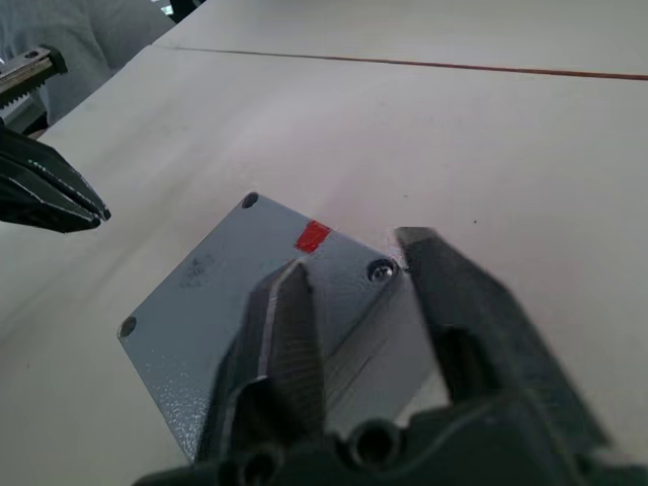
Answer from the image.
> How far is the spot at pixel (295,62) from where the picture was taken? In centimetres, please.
Approximately 31.5 cm.
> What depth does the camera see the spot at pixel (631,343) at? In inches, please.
Approximately 4.5 in.
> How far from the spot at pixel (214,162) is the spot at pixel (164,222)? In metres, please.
Approximately 0.053 m.
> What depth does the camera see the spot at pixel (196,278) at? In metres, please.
Approximately 0.129 m.
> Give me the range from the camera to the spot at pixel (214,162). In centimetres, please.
Approximately 26.7 cm.
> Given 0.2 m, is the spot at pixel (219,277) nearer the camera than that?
Yes.
